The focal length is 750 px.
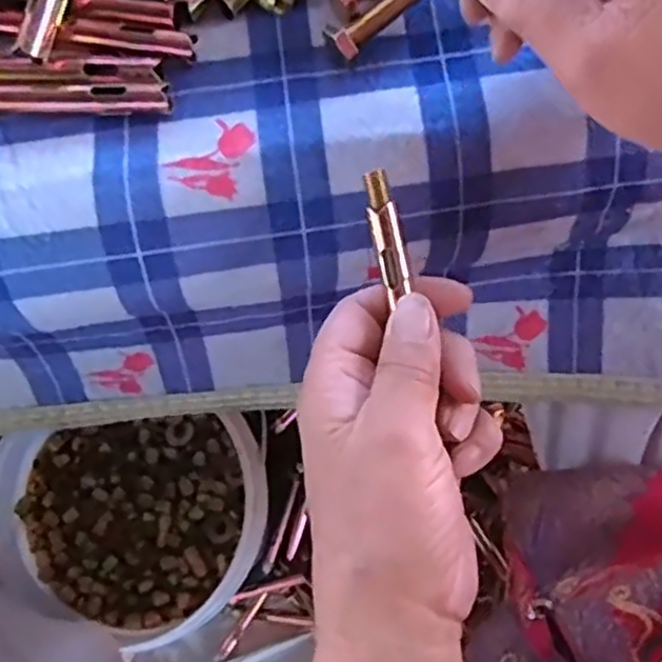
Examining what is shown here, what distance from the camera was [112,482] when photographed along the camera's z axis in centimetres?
63.8

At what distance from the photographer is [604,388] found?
0.360 m

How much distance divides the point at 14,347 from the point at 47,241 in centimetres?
8.3

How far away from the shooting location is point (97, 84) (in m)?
0.292

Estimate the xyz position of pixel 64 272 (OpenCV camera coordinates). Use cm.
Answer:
(-10.3, -2.3, 29.5)

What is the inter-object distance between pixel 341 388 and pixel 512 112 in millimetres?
129

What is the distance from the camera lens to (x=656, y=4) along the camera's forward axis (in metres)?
0.210

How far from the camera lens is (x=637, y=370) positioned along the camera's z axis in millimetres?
354

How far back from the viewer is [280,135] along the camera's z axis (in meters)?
0.292

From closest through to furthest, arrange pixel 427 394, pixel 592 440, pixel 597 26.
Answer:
pixel 597 26
pixel 427 394
pixel 592 440

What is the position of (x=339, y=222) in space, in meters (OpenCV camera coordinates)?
(0.003, -0.043, 0.298)

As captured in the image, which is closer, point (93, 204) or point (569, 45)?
point (569, 45)

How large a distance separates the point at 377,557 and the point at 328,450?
38 mm

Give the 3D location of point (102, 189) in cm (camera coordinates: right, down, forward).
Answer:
(-8.7, -5.4, 28.9)

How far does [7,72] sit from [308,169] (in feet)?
0.411

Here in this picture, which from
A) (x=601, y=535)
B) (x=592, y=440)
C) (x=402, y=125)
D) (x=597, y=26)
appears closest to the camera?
(x=597, y=26)

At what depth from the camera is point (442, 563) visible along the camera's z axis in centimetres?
23.4

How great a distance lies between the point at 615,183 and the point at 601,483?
0.141m

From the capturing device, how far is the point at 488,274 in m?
0.353

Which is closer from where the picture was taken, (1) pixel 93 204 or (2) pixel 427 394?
(2) pixel 427 394

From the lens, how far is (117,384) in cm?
38.1

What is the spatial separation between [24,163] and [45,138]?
0.015 meters

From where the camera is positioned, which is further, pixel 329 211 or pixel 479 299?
pixel 479 299
